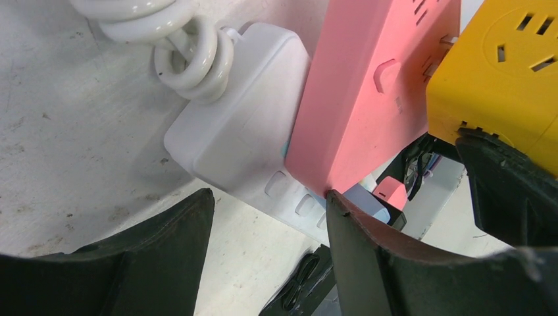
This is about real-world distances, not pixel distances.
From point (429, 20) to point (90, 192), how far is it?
168 mm

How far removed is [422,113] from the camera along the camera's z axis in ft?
0.589

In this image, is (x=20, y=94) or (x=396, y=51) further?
(x=396, y=51)

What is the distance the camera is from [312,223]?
0.667 ft

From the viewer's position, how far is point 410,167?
1.357 feet

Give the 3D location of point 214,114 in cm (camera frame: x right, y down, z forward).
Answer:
(-2.6, -1.9, 11.6)

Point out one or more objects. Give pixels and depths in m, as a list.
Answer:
- yellow cube (507,73): 0.103 m
- pink module (368,86): 0.120 m

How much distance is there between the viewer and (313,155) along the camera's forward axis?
0.139 metres

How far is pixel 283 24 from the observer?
0.517 feet

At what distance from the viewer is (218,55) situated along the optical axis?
0.107m

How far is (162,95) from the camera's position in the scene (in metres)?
0.127

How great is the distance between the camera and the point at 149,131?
130 millimetres

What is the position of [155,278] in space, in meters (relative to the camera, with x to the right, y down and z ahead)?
(-0.034, 0.033, 0.079)

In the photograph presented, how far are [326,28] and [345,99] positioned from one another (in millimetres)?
30

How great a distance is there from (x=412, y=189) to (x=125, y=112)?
44.8 cm

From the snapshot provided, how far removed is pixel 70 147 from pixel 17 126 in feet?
0.057

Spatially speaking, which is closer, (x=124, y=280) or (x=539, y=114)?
(x=124, y=280)

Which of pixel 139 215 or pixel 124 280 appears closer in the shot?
pixel 124 280
